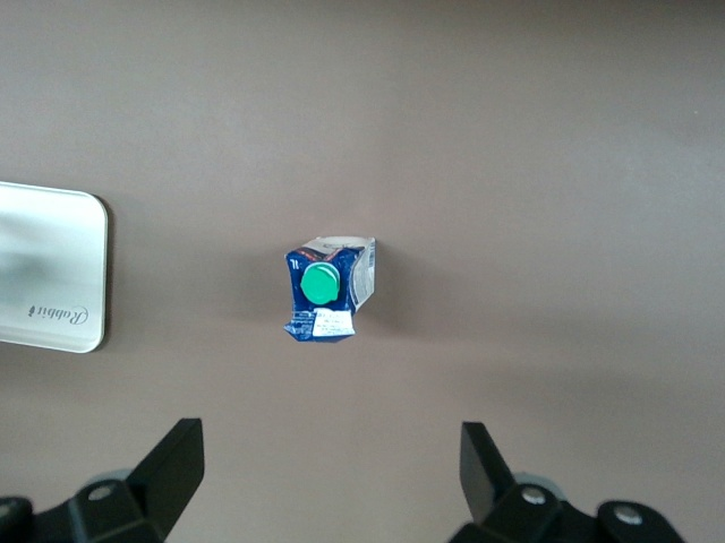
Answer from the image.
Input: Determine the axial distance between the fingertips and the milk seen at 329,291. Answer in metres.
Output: 0.207 m or so.
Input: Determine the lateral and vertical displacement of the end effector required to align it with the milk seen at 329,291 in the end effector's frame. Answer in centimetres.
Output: It's 1.8 cm left and 2.1 cm up in the gripper's frame.
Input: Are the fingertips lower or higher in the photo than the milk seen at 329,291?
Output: The fingertips are lower in the photo.
